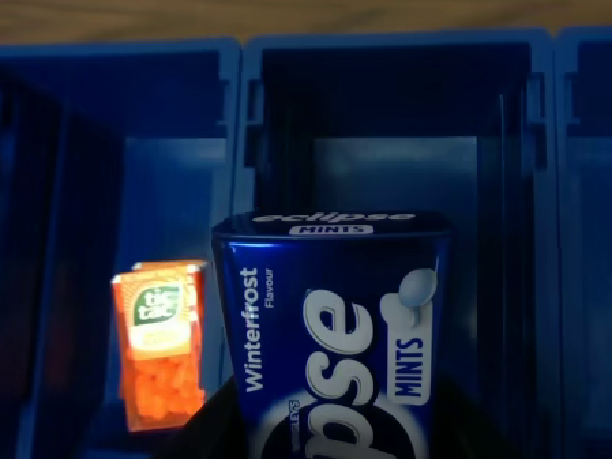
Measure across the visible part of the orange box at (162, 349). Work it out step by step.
Real size ≈ 6.5 cm
Edge pixels: (158, 262), (167, 428)
Apparent size = √((167 − 158)² + (428 − 262)²) = 166 px
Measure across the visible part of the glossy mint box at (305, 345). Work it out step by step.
Real size ≈ 3.2 cm
Edge pixels: (229, 345), (435, 345)
Apparent size = 435 − 229 = 206 px
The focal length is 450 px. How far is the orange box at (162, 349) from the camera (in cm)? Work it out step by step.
Depth = focal length × real size / apparent size = 450 × 6.5 / 166 = 17.6 cm
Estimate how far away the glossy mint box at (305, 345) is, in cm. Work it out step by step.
Depth = focal length × real size / apparent size = 450 × 3.2 / 206 = 7.0 cm
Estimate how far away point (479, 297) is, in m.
0.20
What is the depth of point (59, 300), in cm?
18.0
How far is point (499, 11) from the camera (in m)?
0.23
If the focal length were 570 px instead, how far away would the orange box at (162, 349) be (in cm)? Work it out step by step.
Depth = focal length × real size / apparent size = 570 × 6.5 / 166 = 22.3 cm
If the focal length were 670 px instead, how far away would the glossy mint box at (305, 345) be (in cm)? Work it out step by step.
Depth = focal length × real size / apparent size = 670 × 3.2 / 206 = 10.4 cm
